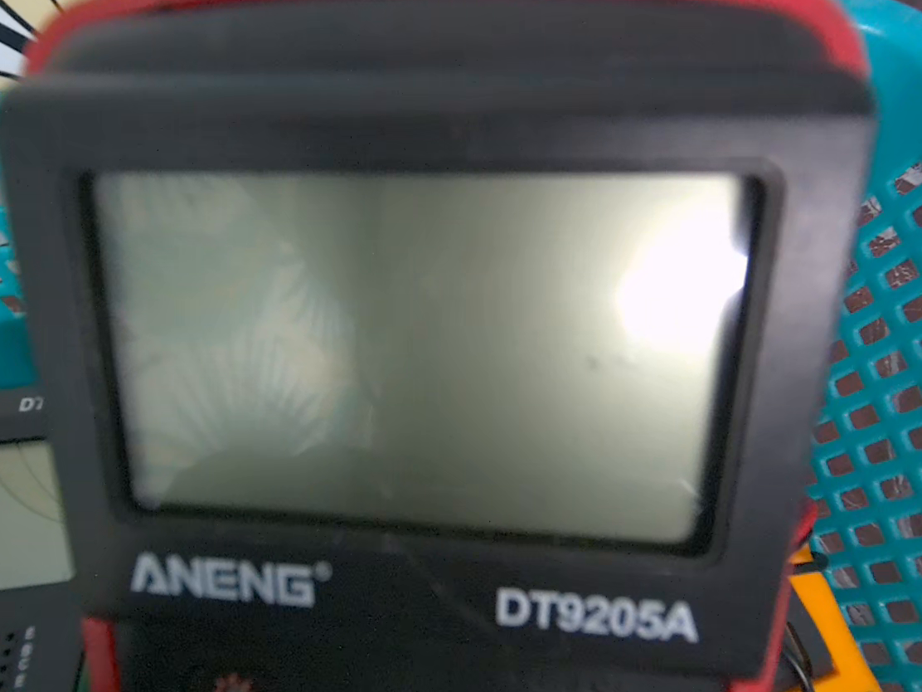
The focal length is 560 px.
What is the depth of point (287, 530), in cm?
6.0
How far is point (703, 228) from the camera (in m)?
0.049
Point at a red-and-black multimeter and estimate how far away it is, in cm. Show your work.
Location: (432, 218)
Endpoints: (50, 413), (812, 413)
Apparent span = 812 - 50 = 762 px
Real span: about 7.6 cm
Distance from the camera = focal length * real span / apparent span = 560 * 7.6 / 762 = 5.6 cm
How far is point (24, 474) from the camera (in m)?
0.133
